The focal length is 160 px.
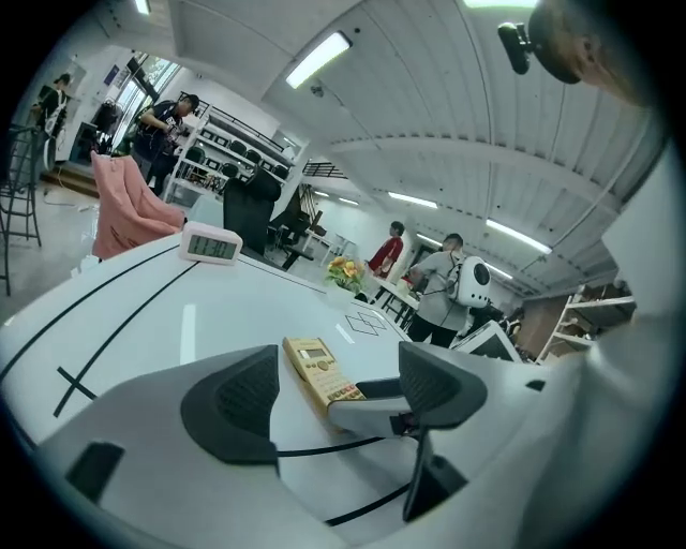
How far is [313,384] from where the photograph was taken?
182 mm

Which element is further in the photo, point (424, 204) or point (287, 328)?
point (424, 204)

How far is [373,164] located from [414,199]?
1.261 meters

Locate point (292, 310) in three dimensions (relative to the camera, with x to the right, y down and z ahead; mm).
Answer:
(-108, 90, 347)

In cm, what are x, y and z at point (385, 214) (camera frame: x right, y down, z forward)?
(138.8, -171.2, 475.3)

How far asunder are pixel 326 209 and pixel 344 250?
151.6 cm

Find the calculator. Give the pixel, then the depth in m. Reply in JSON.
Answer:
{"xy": [316, 369], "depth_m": 0.208}

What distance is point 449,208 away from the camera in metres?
3.299

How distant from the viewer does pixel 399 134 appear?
6.722ft

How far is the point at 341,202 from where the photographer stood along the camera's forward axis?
505.0cm

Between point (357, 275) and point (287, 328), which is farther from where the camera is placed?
point (357, 275)

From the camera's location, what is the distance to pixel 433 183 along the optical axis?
282.8 cm

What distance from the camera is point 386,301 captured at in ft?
7.631

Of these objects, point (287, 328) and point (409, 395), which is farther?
point (287, 328)

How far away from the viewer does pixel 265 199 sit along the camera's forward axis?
0.975 m

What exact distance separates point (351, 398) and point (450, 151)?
2756mm

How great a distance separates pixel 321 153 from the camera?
3.324 metres

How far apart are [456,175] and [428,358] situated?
10.900 ft
